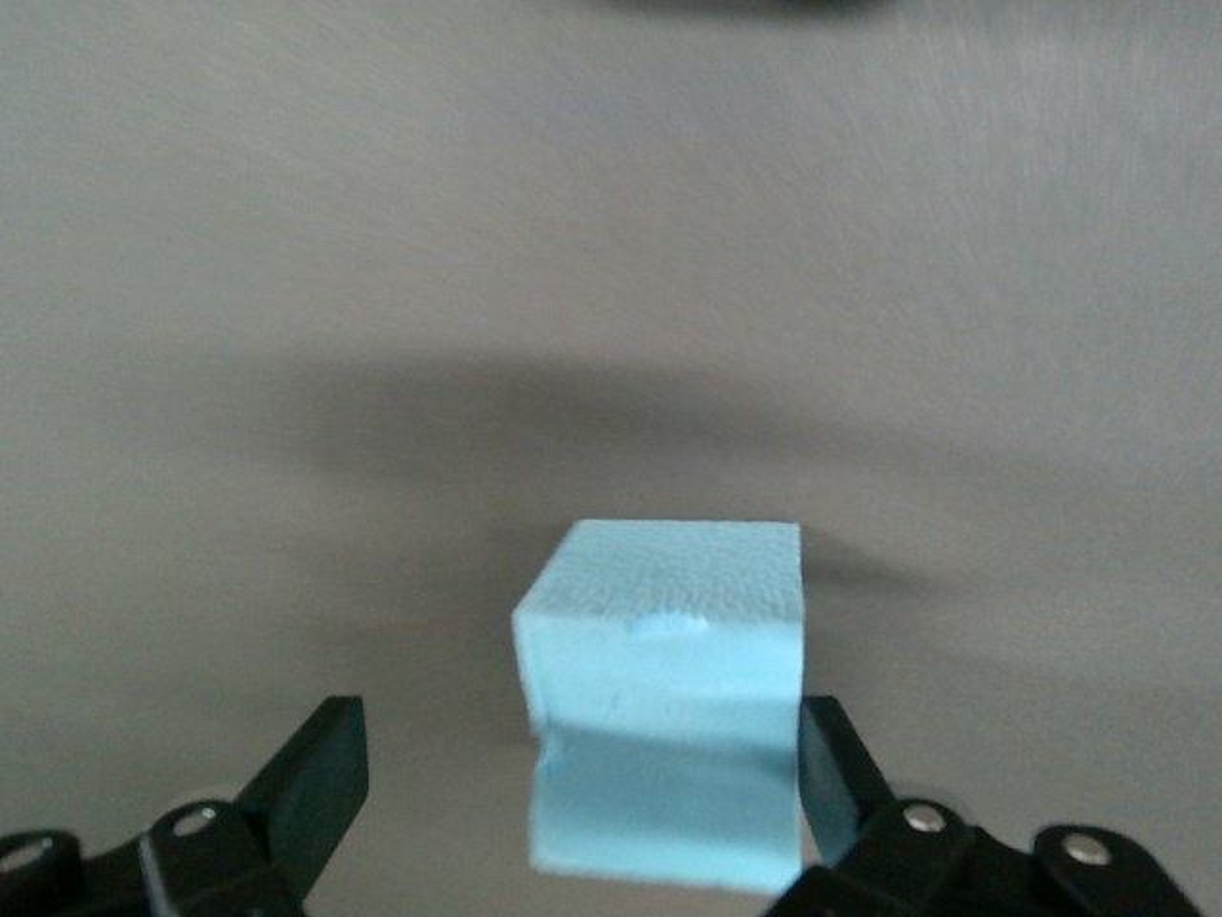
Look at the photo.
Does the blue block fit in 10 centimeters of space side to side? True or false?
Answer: true
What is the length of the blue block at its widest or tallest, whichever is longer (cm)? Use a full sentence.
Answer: The length of the blue block is about 8.0 centimeters.
